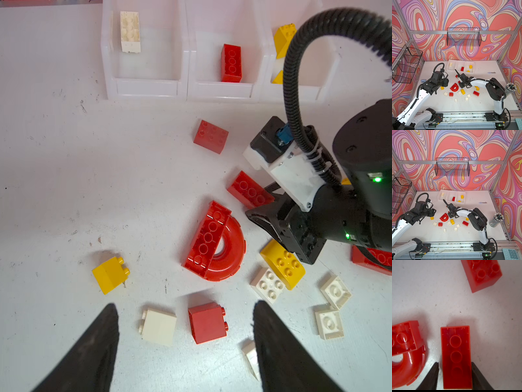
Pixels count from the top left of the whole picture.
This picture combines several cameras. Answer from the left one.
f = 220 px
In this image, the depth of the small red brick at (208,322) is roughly 26.8 cm.
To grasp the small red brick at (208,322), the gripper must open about 4.1 cm.
